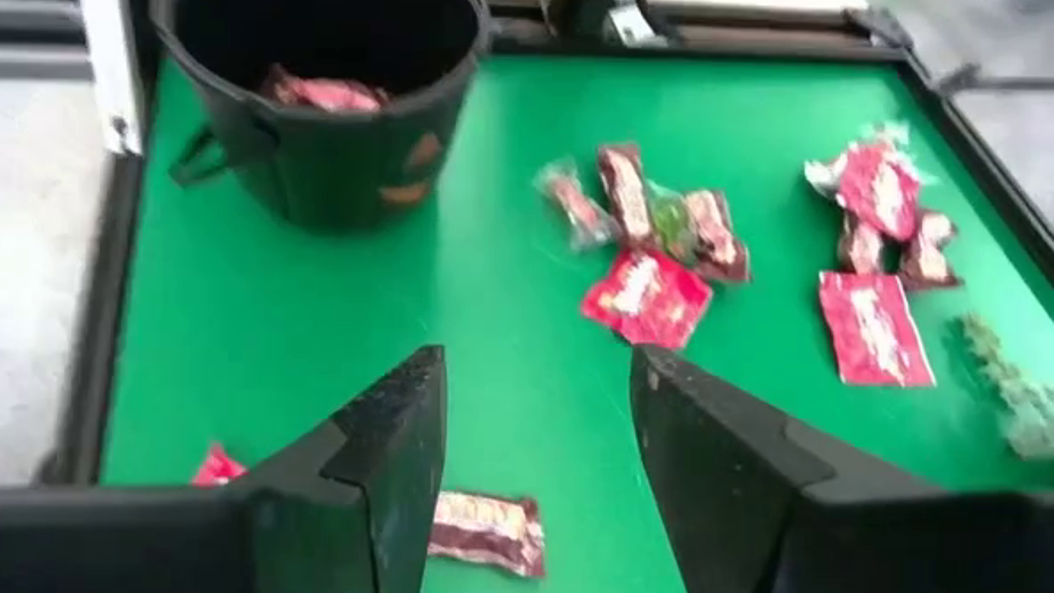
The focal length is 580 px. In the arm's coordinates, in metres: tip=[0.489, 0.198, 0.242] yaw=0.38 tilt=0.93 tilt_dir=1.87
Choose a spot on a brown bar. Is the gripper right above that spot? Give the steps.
Brown bar: at (485, 533)
Spot straight below the gripper: (451, 550)
Offset right in the picture ≈ 0.017 m
Offset up in the picture ≈ 0.008 m
Picture right, in the arm's axes = (cos(yaw), sin(yaw)) = (cos(0.38), sin(0.38)) = (0.929, 0.371)
Picture up, in the arm's axes = (-sin(yaw), cos(yaw)) = (-0.371, 0.929)
Move = offset right · picture right + offset up · picture up = 0.017 · (0.929, 0.371) + 0.008 · (-0.371, 0.929) = (0.013, 0.014) m
Target = tip + move = (0.489, 0.198) + (0.013, 0.014) = (0.502, 0.212) m
Length of the move = √(0.013² + 0.014²) = 0.019 m
Lined up (within 0.02 m)? 0.019 < 0.02, so yes
